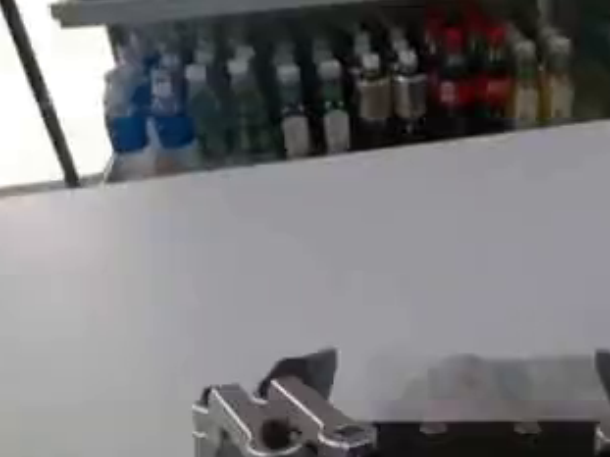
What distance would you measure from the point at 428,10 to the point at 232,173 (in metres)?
0.98

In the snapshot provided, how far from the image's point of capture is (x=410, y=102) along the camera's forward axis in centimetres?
116.0

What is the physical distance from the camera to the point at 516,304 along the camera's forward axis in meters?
0.27

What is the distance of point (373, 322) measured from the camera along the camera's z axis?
27.7cm

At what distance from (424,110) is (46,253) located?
3.019 ft

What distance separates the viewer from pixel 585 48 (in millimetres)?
1134

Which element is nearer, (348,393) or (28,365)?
(348,393)

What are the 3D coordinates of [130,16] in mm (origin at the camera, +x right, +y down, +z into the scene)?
(-271, -338, 1087)

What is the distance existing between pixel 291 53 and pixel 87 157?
0.91 m

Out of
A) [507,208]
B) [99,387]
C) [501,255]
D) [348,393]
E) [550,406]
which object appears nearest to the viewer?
[550,406]

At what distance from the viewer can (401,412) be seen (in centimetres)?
23.6

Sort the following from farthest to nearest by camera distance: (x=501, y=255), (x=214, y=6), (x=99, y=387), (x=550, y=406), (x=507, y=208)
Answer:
(x=214, y=6), (x=507, y=208), (x=501, y=255), (x=99, y=387), (x=550, y=406)

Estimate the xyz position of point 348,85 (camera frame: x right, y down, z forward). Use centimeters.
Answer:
(8.2, -26.4, 119.1)

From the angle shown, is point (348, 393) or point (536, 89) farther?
point (536, 89)

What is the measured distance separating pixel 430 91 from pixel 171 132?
465mm

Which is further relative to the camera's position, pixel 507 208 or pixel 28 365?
pixel 507 208

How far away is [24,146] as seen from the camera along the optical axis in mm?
1947

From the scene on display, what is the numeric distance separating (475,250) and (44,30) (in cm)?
170.0

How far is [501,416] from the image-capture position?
226mm

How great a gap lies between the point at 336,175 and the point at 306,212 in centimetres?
3.9

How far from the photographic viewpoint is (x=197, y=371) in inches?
10.69

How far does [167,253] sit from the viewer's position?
343 millimetres

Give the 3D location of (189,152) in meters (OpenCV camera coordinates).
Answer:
(-0.199, -0.137, 1.209)
